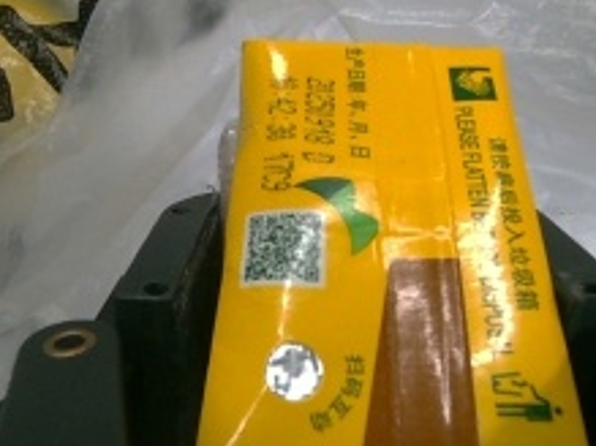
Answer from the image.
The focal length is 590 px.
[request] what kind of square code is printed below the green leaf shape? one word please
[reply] qr
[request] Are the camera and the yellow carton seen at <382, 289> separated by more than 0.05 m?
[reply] Yes.
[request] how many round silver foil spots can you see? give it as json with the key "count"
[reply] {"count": 1}
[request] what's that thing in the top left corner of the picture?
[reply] yellow plastic with black markings
